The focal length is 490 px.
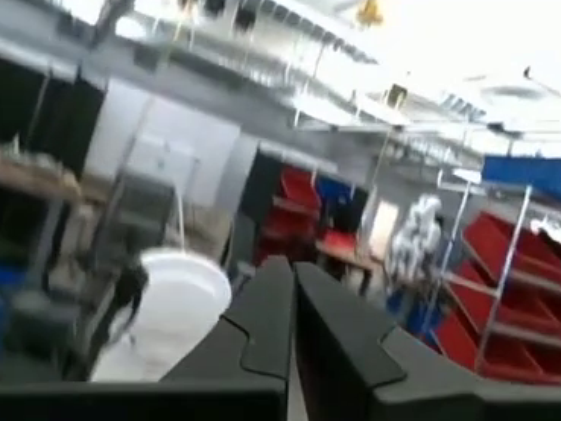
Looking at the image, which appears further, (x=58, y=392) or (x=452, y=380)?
(x=452, y=380)

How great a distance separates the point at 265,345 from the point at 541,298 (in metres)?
3.44

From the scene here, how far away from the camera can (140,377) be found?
5.790ft

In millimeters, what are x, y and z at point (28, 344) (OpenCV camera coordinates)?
(-222, 118, 418)

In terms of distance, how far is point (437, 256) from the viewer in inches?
132.77

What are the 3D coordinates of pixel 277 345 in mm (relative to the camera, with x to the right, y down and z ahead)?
(-1, 18, 68)

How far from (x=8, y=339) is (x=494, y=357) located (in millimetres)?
2982

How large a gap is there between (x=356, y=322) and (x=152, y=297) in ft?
5.54

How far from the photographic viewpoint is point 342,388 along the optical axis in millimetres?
72

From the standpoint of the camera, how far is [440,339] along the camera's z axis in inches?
122.87

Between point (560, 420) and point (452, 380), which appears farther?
point (452, 380)

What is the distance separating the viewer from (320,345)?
0.08 metres

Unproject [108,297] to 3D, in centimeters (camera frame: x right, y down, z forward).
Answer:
(-25.6, 12.9, 71.7)

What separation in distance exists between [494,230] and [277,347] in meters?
3.21

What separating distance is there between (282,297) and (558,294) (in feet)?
11.33

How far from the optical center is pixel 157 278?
1.68 meters

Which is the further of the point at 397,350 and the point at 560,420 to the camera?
the point at 397,350

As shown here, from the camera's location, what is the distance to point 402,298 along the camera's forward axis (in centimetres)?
351.3

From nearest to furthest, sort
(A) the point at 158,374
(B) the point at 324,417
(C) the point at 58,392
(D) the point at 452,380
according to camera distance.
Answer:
(C) the point at 58,392
(D) the point at 452,380
(B) the point at 324,417
(A) the point at 158,374

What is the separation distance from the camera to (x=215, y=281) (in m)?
1.80

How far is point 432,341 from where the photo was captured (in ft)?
10.39

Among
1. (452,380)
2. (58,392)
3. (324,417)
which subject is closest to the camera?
(58,392)

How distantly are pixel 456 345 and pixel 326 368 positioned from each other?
318.6cm
